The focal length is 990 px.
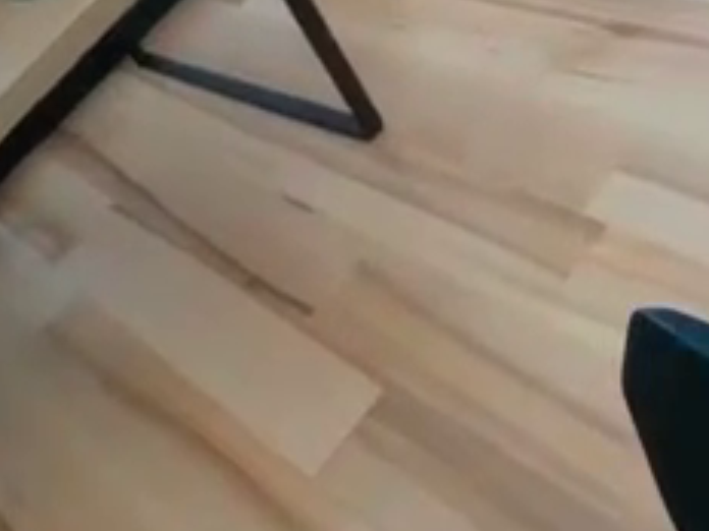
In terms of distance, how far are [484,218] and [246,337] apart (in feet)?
0.359

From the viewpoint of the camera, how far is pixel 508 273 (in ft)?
1.256

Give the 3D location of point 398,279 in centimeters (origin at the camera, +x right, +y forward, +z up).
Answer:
(1.6, 40.2, -0.5)

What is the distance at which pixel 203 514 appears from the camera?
0.373 m

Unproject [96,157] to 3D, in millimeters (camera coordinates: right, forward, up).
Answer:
(-146, 544, 61)

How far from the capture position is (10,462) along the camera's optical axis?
0.429 meters

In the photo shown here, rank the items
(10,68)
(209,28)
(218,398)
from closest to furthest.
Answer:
1. (10,68)
2. (218,398)
3. (209,28)

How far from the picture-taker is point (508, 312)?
37.2 cm

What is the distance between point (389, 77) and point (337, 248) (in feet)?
0.332

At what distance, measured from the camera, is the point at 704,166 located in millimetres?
376

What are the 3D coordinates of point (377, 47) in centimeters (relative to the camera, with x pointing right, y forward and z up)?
(1.0, 49.6, 11.0)

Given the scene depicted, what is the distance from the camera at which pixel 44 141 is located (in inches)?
22.68

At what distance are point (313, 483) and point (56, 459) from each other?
0.411 ft

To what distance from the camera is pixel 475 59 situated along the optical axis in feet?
1.512

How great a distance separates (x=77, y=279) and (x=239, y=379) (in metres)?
0.128

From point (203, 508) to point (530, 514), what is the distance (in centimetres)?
12.2

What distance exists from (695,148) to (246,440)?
0.659ft

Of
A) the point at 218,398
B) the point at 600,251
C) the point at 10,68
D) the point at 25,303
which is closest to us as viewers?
the point at 10,68

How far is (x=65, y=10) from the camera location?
334 mm

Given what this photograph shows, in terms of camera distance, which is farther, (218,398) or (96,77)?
(96,77)

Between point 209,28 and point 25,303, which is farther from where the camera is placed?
point 209,28

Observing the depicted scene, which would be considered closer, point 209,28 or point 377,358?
point 377,358

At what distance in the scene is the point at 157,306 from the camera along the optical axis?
1.476ft
